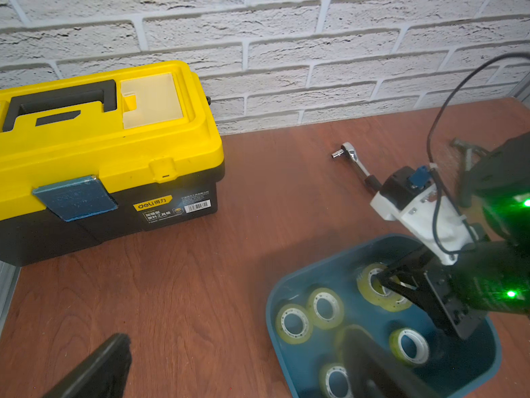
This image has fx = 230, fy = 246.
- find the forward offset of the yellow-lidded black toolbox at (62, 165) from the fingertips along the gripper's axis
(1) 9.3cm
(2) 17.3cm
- 2
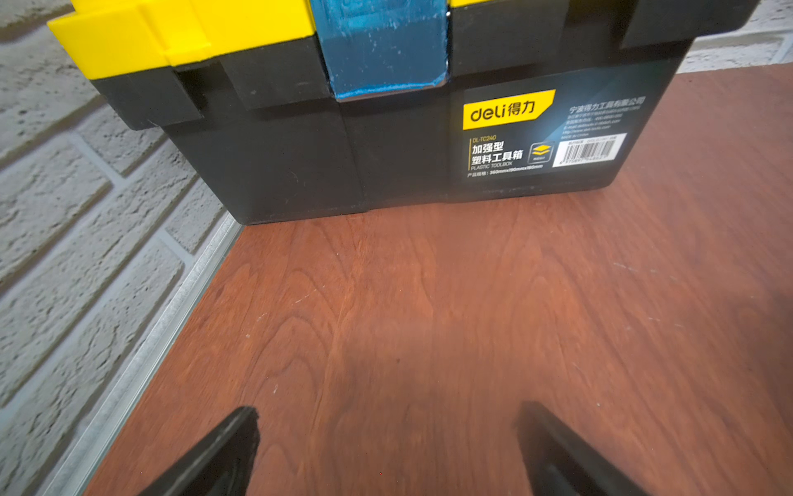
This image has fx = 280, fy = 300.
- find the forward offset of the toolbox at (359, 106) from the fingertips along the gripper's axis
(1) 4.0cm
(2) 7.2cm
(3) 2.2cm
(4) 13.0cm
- 4
